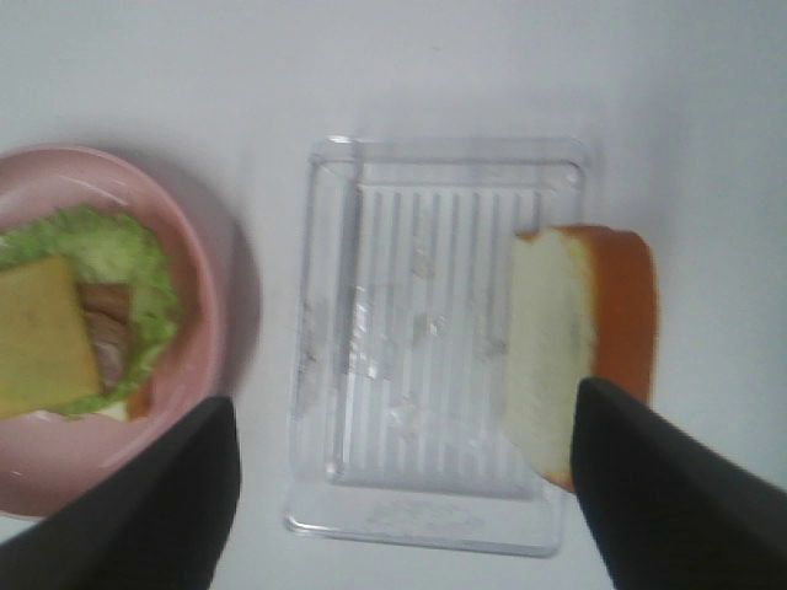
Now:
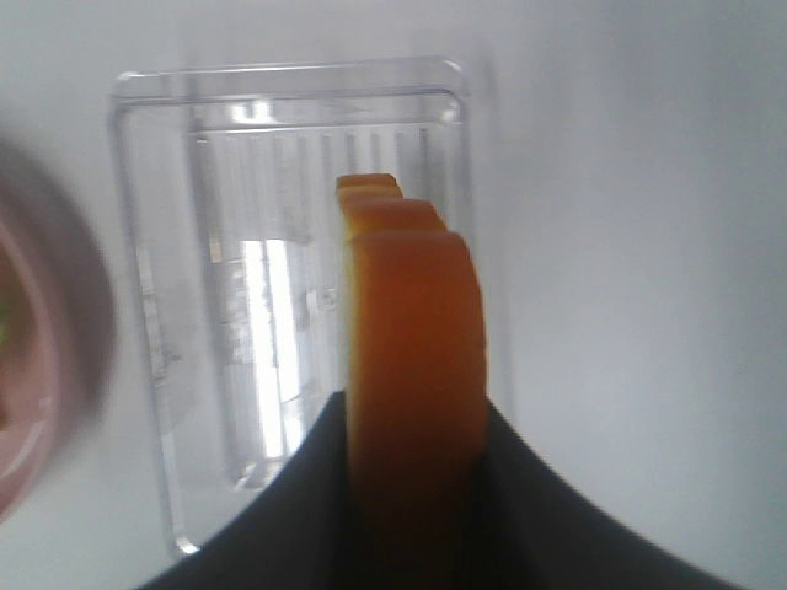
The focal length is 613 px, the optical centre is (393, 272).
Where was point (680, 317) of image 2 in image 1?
[747, 366]
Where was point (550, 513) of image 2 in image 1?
on the gripper
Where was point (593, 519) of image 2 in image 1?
on the gripper
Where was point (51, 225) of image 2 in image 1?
[223, 249]
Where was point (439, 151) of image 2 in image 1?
[543, 211]
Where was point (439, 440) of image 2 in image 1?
moved
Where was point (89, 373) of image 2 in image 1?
[236, 372]
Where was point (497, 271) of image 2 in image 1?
hidden
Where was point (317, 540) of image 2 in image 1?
on the gripper
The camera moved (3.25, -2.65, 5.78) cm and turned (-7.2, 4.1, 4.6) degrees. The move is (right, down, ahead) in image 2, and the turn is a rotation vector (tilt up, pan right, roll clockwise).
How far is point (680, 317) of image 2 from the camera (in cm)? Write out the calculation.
In image 1: (747, 366)
Lens distortion: small
With the camera's turn undone = (747, 366) rotated by (7.2, -4.1, -4.6) degrees = (691, 261)
Disparity in y = 261 - 317 = -56 px
Pixels from centre = 261 - 272 = -11 px
Depth = (focal length · move down - pixels from centre · move ahead) / disparity = (613 · (-2.65) - (-11) · 5.78) / (-56) = (-1624.45 - (-63.58)) / (-56) = -1560.87 / (-56) = 27.9 cm
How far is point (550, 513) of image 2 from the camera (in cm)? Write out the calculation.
In image 1: it moves with the camera, so can't triangulate
Depth ≈ 7.5 cm
